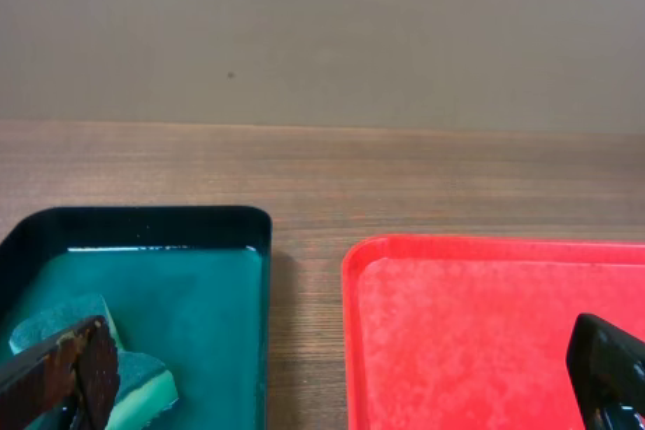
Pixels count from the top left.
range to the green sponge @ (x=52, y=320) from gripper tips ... 0.246 meters
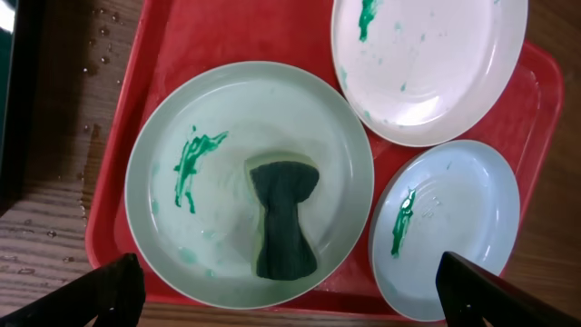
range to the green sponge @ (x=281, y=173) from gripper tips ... 0.114 meters
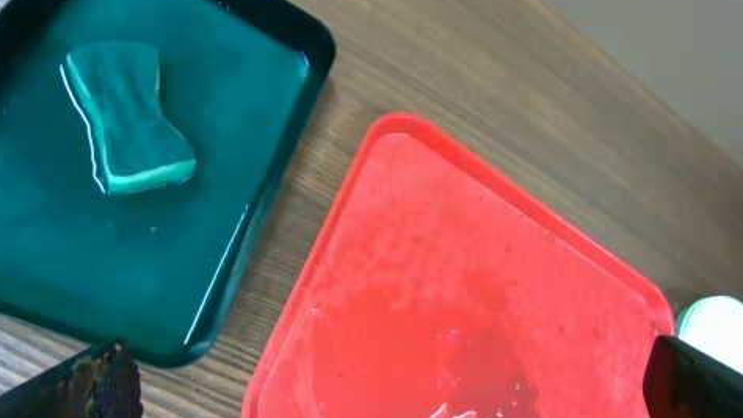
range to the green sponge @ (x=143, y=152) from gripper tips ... 0.268 meters
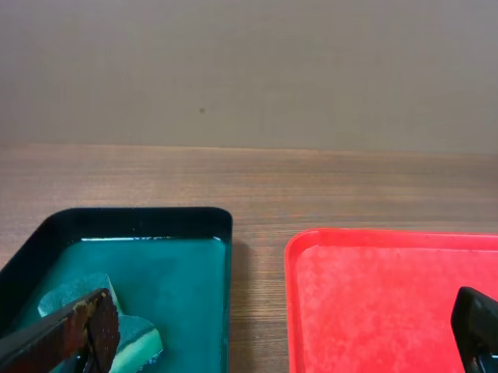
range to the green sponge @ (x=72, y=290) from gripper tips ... 0.245 meters
